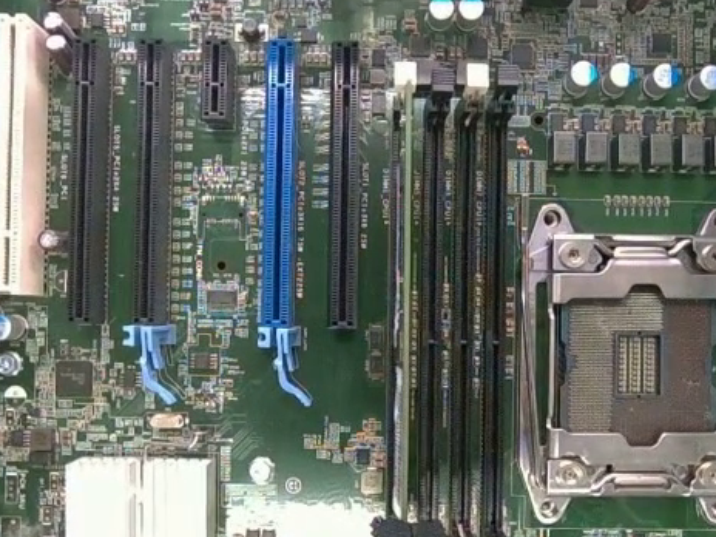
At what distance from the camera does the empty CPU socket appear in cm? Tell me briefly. Around 19.2 cm.
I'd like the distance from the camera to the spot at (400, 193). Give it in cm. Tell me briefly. It's roughly 20.0 cm from the lens.
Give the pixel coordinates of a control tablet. No control tablet in view, so I can't say.
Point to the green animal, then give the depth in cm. I'd need a view that shows the green animal, and this one doesn't.
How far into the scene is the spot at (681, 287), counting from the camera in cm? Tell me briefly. The spot at (681, 287) sits about 18.9 cm away.
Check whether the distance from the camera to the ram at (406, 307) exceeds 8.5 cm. yes
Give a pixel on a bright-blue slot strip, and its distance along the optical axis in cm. (280, 184), 19.8 cm
